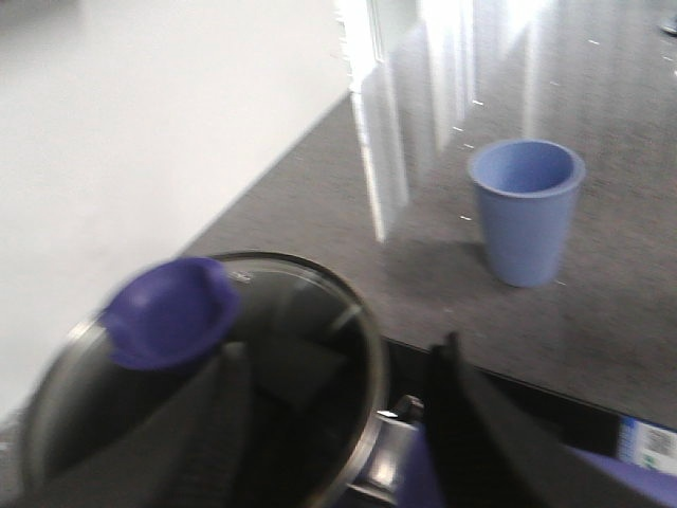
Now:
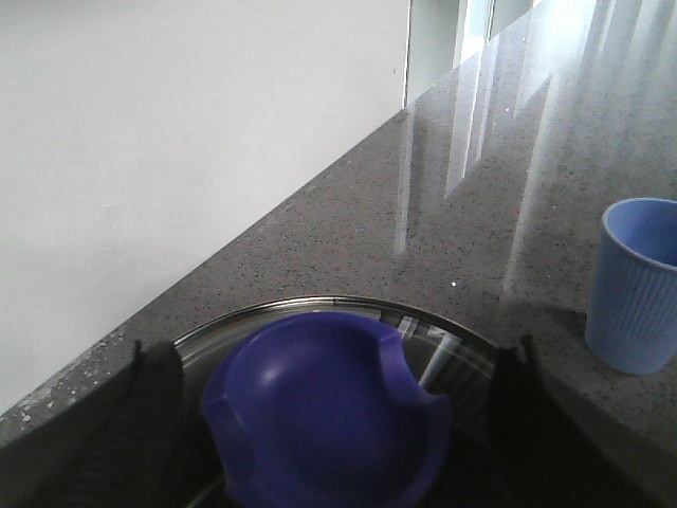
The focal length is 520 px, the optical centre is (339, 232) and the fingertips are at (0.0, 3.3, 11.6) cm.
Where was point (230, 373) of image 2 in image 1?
[120, 297]
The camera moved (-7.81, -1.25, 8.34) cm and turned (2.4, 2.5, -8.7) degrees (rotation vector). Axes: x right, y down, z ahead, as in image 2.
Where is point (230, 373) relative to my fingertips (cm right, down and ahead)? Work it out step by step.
Match in image 1: (120, 297)
Lens distortion: small
With the camera's turn undone = (120, 297) rotated by (-2.4, -2.5, 8.7) degrees = (82, 284)
Parallax in x = 82 - 230 = -148 px
Pixels from centre = 82 - 339 = -257 px
Depth = (focal length * move right - pixels from centre * move ahead) / parallax = (520 * (-7.81) - (-257) * 8.34) / (-148) = (-4061.2 - (-2143.38)) / (-148) = -1917.82 / (-148) = 13.0 cm
Right of the camera = (x - centre x) * depth / focal length = (230 - 339) * 13.0 / 520 = -2.7 cm
Down from the camera = (y - centre y) * depth / focal length = (373 - 232) * 13.0 / 520 = 3.5 cm
From the fingertips = (right, down, depth) - fingertips = (-2.7, 3.5, 13.0) - (0.0, 3.3, 11.6) = (-2.7, 0.2, 1.4) cm
Between the fingers? maybe
